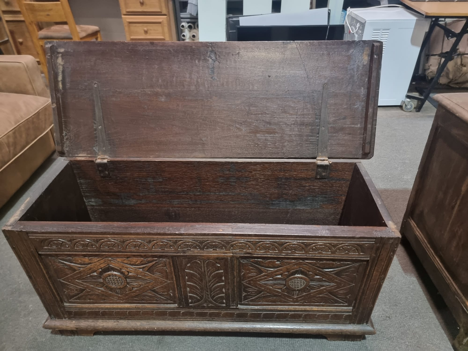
**Question:** Any idea how far the open plank lid at (214, 99) is from the black television screen at (289, 32) in feet? Roughly is fine. Return JSON.
**Answer:** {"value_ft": 5}

**Question:** What's the depth of the carved front panel at (113, 279) in this frame in feet? Roughly is fine. Return JSON.
**Answer:** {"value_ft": 4}

**Question:** From the camera, how far is the black television screen in feet? Roughly is fine. Return JSON.
**Answer:** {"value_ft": 9}

